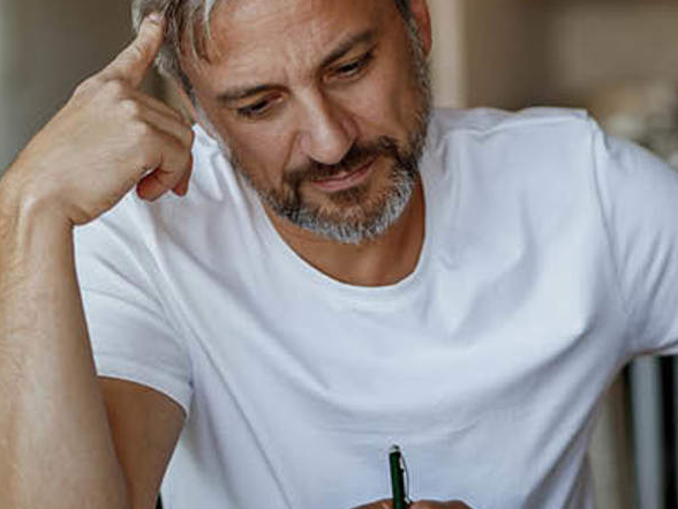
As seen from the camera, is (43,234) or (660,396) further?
(660,396)

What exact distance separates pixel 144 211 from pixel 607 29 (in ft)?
12.9

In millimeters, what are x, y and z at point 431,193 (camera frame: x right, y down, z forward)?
(83, -55, 1850)

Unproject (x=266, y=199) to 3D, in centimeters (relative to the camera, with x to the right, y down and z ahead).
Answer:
(-6, -5, 175)

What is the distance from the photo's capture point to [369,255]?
5.92 feet

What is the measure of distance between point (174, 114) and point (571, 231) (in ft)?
1.27

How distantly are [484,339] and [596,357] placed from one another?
11cm

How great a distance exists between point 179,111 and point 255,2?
115 mm

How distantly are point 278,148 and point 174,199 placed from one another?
151mm

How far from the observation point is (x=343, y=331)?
1.78 m

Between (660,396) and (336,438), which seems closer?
(336,438)

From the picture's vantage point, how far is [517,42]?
5481mm

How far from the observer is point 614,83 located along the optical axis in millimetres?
5526

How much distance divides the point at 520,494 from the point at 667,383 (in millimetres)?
2537

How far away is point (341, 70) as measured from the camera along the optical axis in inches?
66.3

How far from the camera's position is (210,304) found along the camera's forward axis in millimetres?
1763

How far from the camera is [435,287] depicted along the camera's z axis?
180 centimetres

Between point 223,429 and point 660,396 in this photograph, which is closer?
point 223,429

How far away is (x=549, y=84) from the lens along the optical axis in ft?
18.5

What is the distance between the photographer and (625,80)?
553 centimetres

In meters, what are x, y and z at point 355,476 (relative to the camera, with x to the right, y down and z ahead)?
(0.01, 0.19, 1.79)
